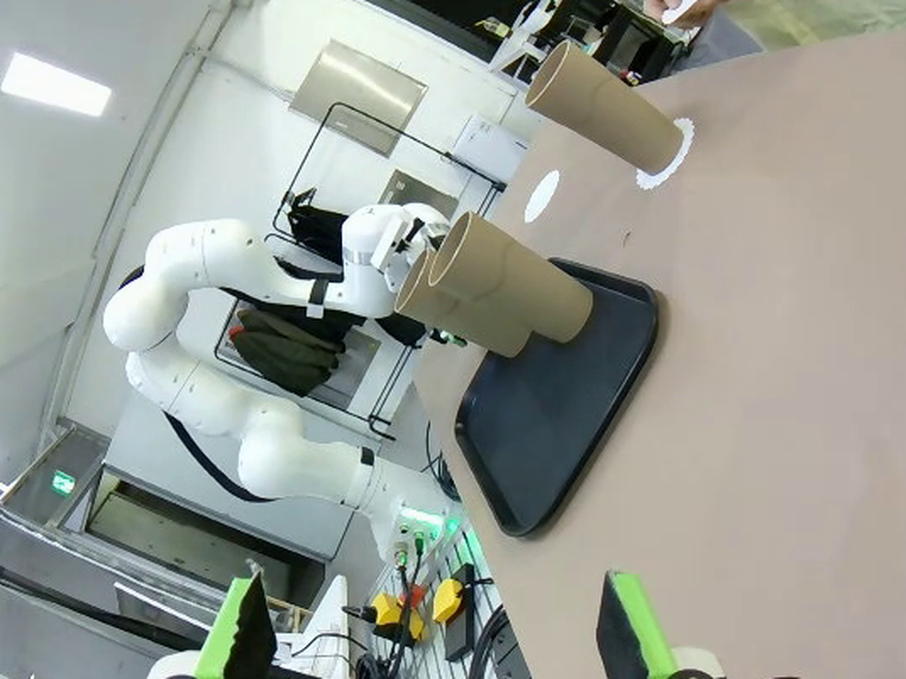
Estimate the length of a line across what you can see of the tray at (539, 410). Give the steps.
Physical span: about 26.5 cm
Edge pixels: (484, 493), (620, 276)
Span in pixels = sqrt((620 - 484)^2 + (493 - 276)^2) = 256 px
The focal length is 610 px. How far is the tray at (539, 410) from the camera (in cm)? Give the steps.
Depth = focal length * physical span / span in pixels = 610 * 26.5 / 256 = 63.1 cm
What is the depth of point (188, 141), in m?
3.773
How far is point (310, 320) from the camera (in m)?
4.160
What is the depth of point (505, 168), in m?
3.952
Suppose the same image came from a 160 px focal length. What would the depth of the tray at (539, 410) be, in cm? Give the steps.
Depth = focal length * physical span / span in pixels = 160 * 26.5 / 256 = 16.6 cm
